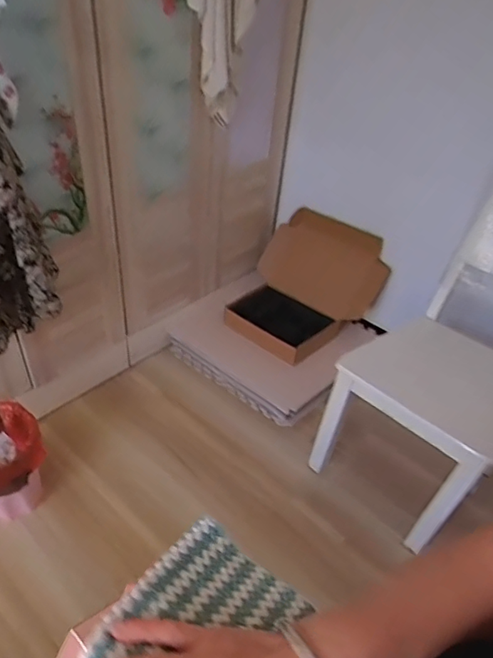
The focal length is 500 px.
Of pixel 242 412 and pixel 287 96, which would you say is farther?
pixel 287 96

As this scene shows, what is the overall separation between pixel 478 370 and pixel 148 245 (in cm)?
114.5

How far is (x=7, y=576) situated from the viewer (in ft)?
3.967

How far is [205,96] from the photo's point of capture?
182.4cm

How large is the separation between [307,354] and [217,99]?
93.5 cm

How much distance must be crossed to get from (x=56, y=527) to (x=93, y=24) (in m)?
1.354

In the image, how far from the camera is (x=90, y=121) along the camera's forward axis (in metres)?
1.472

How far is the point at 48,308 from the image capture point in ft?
4.536

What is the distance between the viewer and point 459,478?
4.092ft

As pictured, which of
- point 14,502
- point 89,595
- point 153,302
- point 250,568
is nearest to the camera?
point 250,568

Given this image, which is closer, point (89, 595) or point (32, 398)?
point (89, 595)

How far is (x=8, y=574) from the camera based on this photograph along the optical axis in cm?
121.6

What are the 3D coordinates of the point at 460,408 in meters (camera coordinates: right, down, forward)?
(0.590, 0.248, 1.503)

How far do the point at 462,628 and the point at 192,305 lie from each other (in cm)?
189.8

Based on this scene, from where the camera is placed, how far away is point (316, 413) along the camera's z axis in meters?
1.845

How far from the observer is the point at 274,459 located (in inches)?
66.02

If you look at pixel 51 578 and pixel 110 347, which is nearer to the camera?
pixel 51 578

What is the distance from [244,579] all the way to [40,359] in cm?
146.6

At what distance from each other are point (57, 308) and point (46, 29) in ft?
2.136

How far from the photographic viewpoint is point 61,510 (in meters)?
1.410

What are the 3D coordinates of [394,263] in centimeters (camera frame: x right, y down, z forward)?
(55.5, -21.8, 215.2)

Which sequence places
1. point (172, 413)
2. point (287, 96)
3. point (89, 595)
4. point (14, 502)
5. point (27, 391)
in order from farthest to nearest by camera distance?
point (287, 96)
point (172, 413)
point (27, 391)
point (14, 502)
point (89, 595)

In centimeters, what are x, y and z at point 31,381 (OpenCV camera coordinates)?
(-74.0, 18.7, 162.3)
